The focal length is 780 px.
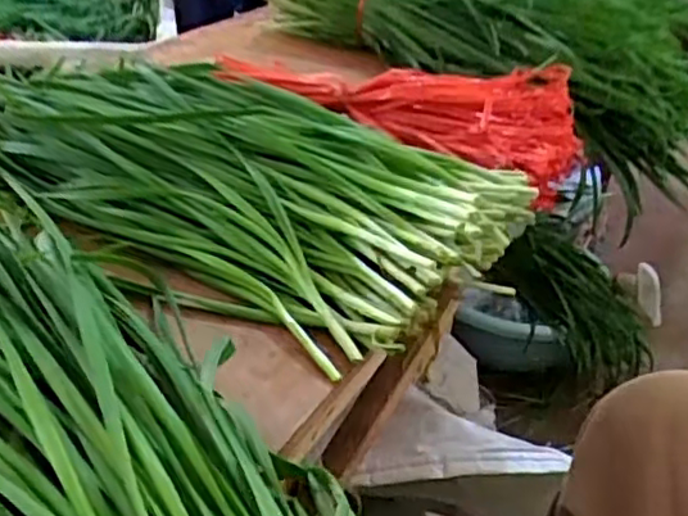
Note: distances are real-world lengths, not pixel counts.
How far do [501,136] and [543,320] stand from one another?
0.458m

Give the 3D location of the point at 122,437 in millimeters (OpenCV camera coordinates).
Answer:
(-90, 73, 314)

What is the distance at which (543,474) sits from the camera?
588 millimetres

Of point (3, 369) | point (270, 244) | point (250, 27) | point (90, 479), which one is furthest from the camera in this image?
point (250, 27)

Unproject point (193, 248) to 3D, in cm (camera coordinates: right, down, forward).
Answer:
(-9.6, -0.6, 49.1)

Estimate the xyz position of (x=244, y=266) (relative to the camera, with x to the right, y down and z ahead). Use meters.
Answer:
(-0.062, 0.005, 0.483)

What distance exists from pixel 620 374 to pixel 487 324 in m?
0.242

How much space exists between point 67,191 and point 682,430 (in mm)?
416

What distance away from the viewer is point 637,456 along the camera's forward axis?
443 mm

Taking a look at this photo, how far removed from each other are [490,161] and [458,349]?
0.407 metres

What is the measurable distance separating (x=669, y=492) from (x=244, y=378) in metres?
0.242

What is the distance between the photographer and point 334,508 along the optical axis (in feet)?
1.143

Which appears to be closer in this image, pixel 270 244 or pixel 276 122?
pixel 270 244

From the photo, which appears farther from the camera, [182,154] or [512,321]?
[512,321]

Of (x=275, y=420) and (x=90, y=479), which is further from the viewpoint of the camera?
(x=275, y=420)

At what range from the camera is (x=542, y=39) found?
2.165 feet

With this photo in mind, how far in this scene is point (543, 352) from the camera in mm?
1035

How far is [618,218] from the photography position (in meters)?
1.354

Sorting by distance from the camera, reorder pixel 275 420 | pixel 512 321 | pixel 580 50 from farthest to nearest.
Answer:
pixel 512 321 → pixel 580 50 → pixel 275 420

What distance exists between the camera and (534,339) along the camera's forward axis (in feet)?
3.357

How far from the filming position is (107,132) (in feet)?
1.782

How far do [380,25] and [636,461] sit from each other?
504 millimetres

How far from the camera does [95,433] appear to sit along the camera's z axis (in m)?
0.315
